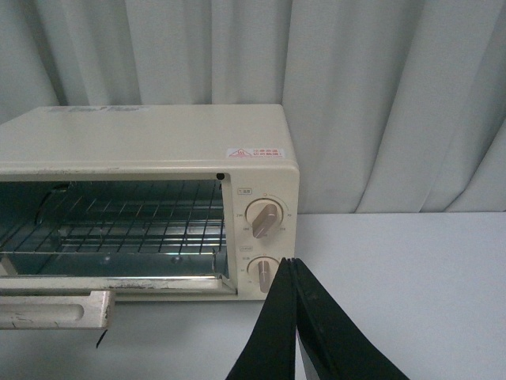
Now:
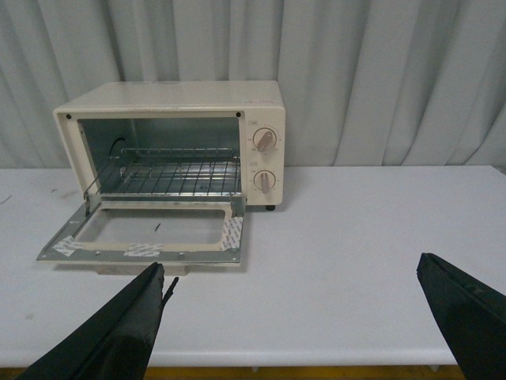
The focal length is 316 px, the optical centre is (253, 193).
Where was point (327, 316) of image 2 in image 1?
hidden
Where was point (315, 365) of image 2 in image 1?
out of view
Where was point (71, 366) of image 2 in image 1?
on the gripper
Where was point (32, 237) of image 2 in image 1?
hidden
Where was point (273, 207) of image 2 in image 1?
hidden
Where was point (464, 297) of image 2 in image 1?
on the gripper
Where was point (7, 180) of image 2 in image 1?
out of view
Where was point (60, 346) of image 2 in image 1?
on the gripper
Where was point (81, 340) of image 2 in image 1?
on the gripper
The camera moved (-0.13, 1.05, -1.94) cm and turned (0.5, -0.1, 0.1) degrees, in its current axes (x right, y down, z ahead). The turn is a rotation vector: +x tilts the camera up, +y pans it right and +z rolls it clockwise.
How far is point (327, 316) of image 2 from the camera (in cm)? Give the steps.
In image 1: hidden, so can't triangulate
Depth by eye ≈ 39.2 cm
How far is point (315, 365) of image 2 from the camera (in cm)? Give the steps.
In image 1: out of view, so can't triangulate
Depth by eye ≈ 34.1 cm
